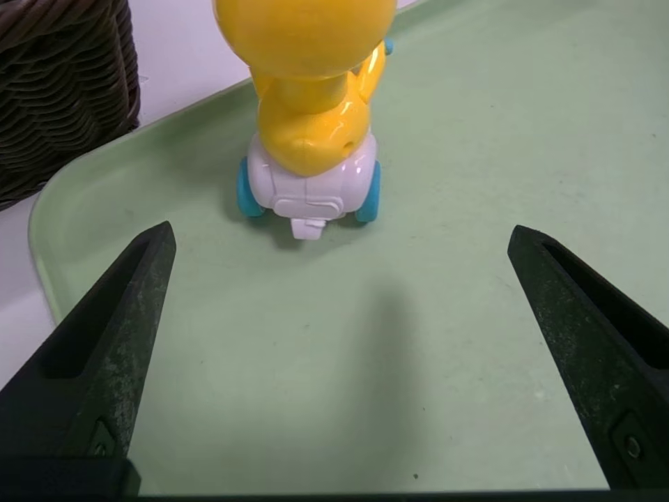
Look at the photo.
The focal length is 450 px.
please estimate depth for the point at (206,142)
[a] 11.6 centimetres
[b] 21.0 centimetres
[b] 21.0 centimetres
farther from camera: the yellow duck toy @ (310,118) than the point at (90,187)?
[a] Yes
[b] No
[b] No
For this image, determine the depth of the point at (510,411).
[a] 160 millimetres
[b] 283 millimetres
[a] 160 millimetres
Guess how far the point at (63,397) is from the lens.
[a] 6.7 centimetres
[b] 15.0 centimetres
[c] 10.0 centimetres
[a] 6.7 centimetres
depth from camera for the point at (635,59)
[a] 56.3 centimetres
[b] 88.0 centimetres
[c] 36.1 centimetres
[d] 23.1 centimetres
[d] 23.1 centimetres
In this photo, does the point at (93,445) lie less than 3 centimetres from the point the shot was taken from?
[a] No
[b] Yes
[a] No
